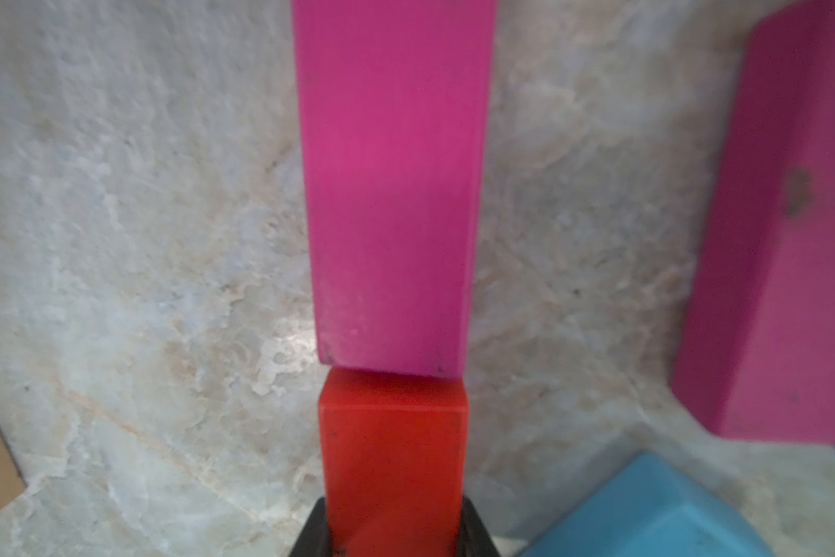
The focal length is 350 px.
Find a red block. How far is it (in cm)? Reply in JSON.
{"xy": [392, 481], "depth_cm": 7.5}
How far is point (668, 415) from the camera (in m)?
0.08
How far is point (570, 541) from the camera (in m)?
0.09
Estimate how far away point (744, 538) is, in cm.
7.3
